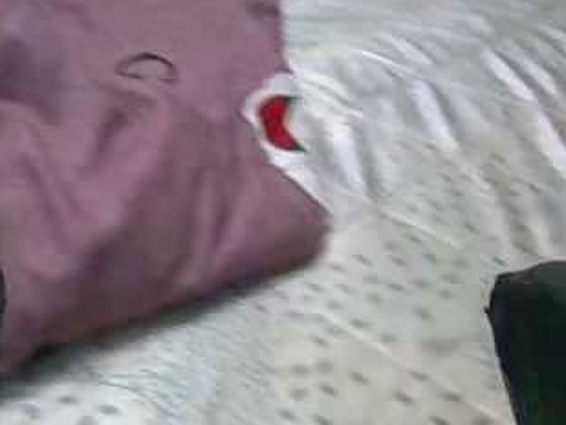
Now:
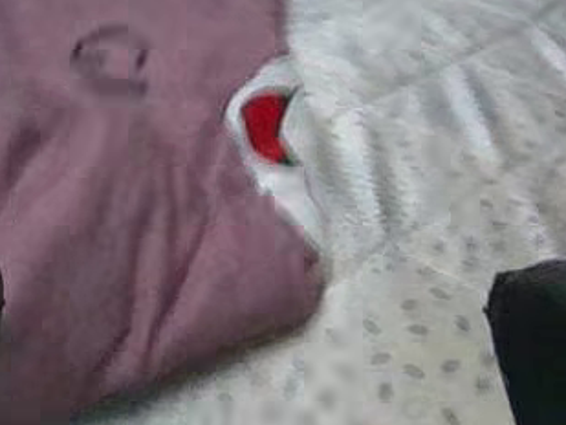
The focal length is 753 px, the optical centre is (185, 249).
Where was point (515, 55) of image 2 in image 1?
[470, 71]
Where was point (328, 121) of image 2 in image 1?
[321, 122]
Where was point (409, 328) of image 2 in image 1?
[390, 260]
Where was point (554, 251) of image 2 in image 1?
[501, 212]
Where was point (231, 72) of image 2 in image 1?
[245, 83]
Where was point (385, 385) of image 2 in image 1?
[375, 296]
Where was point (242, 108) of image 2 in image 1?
[257, 109]
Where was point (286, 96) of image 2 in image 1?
[289, 101]
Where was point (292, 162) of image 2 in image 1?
[297, 148]
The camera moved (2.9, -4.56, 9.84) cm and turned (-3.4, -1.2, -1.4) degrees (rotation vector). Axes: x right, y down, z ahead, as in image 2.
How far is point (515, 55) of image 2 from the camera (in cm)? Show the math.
In image 1: (470, 71)
Lens distortion: small
Without the rotation = (470, 71) rotated by (3.4, 1.2, 1.4) degrees = (498, 29)
Shift in y = 29 - 55 = -26 px
Pixels from centre = 29 - 249 = -220 px
Depth = (focal length × move down - pixels from centre × move ahead) / shift = (753 × (-4.56) - (-220) × 9.84) / (-26) = (-3433.68 - (-2164.8)) / (-26) = -1268.88 / (-26) = 48.8 cm
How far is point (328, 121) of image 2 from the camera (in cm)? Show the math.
In image 1: (321, 122)
Lens distortion: small
Without the rotation = (321, 122) rotated by (3.4, 1.2, 1.4) degrees = (343, 79)
Shift in y = 79 - 121 = -42 px
Pixels from centre = 79 - 249 = -170 px
Depth = (focal length × move down - pixels from centre × move ahead) / shift = (753 × (-4.56) - (-170) × 9.84) / (-42) = (-3433.68 - (-1672.8)) / (-42) = -1760.88 / (-42) = 41.9 cm
